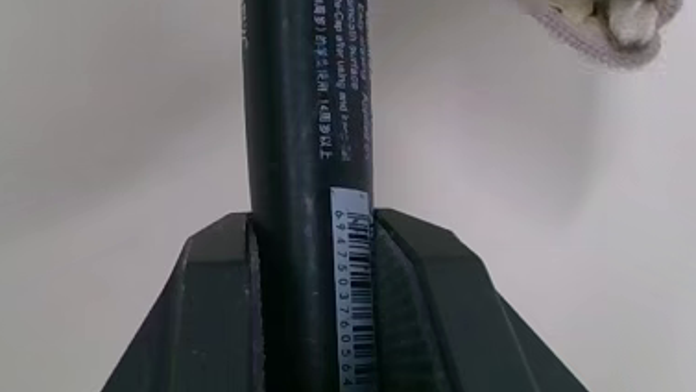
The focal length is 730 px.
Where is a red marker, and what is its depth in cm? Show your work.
Position in the image: (305, 89)
Edges: (245, 124), (371, 118)
Size in the image = sqrt((371 - 245)^2 + (124 - 118)^2) = 126 px
True size ≈ 1.6 cm
Distance from the camera = focal length * true size / size in the image = 730 * 1.6 / 126 = 9.3 cm
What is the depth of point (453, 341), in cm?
6.6
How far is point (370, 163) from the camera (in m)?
0.092
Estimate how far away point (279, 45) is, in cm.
9.2
